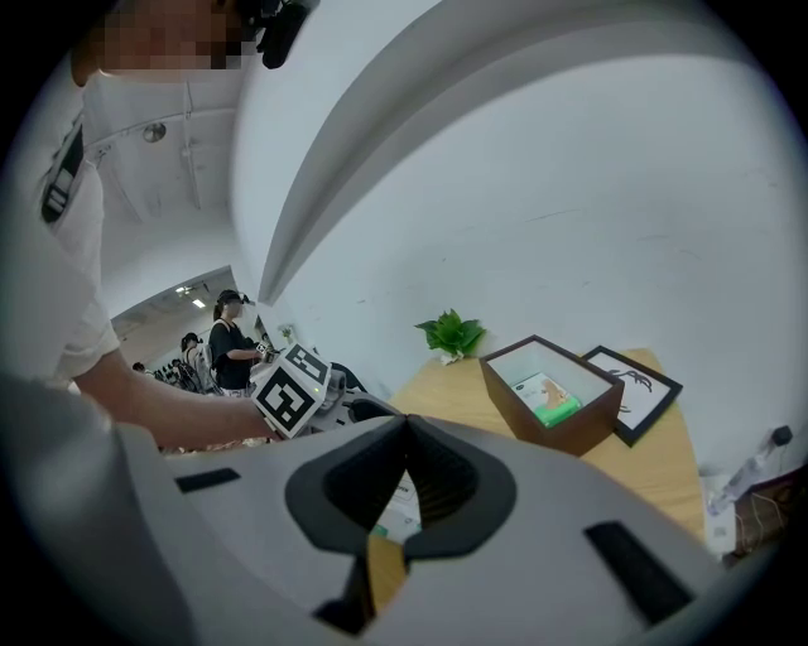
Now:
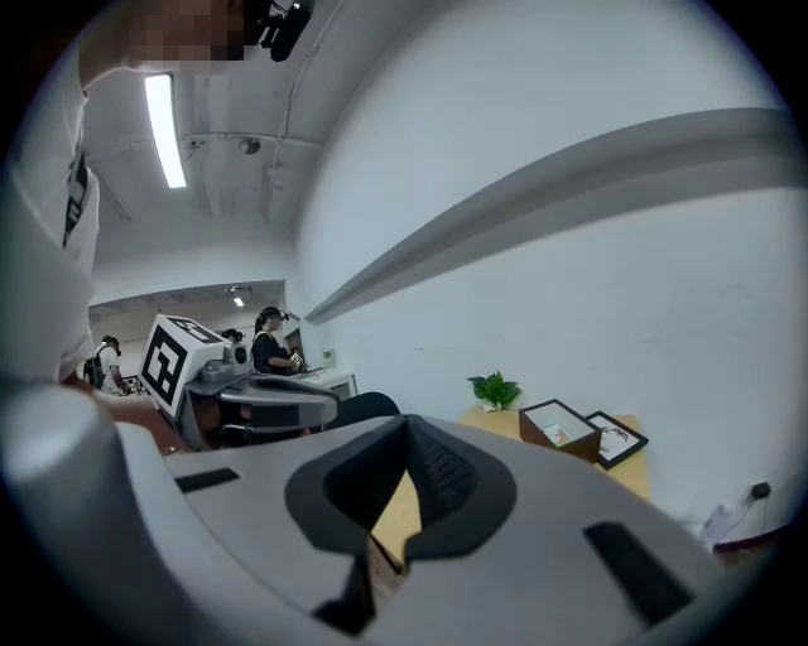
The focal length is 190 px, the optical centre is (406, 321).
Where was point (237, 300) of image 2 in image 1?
[197, 302]
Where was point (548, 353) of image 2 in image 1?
[515, 271]
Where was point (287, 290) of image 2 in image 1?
[235, 275]
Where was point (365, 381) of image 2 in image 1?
[326, 351]
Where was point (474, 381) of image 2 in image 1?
[425, 328]
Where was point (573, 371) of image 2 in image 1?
[556, 292]
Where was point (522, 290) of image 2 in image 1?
[462, 187]
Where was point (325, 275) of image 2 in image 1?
[257, 245]
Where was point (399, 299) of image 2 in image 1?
[328, 247]
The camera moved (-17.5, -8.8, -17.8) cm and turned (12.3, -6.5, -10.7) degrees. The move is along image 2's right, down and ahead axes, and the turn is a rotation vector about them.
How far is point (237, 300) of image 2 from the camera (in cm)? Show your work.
Match in image 1: (197, 302)
Lens distortion: too large to triangulate
Depth ≈ 418.4 cm
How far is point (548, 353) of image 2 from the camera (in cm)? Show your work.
Match in image 1: (515, 271)
Lens distortion: too large to triangulate
Depth ≈ 54.7 cm
